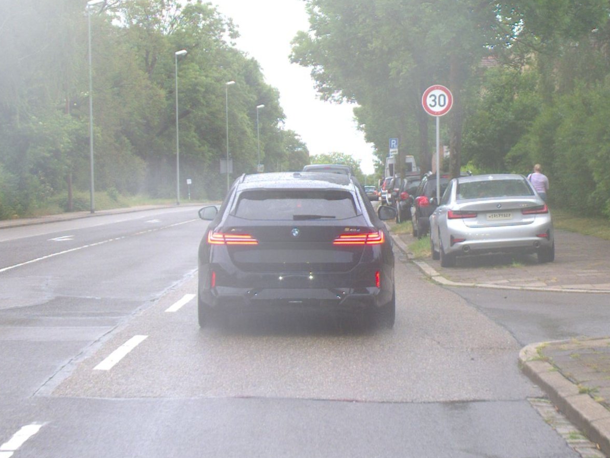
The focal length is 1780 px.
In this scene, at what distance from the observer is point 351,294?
52.4 feet

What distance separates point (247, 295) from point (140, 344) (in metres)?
1.47

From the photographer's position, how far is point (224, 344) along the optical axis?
15.7 meters

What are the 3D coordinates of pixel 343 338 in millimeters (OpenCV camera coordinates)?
(338, 963, 15855)

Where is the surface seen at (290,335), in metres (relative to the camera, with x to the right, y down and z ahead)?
(-0.13, 0.95, 15.98)

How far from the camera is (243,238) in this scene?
16.0 m

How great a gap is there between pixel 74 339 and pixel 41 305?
12.0 feet

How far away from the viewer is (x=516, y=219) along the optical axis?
1094 inches

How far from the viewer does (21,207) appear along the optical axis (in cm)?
7277

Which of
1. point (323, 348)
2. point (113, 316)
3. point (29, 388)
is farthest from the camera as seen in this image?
point (113, 316)

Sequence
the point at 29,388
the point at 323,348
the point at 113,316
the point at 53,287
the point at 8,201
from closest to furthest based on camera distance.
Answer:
the point at 29,388, the point at 323,348, the point at 113,316, the point at 53,287, the point at 8,201

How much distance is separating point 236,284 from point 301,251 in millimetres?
663

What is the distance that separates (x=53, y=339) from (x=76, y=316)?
2.70 metres

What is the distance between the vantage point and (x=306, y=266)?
16.0 m

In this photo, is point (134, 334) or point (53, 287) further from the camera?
point (53, 287)

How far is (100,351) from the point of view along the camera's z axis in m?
14.3

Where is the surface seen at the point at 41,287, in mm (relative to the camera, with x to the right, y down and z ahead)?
(-3238, 712, 21905)

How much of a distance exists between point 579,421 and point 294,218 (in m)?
5.57

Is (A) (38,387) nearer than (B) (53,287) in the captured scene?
Yes

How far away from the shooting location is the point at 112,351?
47.0 ft

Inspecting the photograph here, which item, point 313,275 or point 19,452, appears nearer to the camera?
point 19,452

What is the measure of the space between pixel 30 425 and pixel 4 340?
4892mm

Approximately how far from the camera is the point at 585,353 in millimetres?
13374
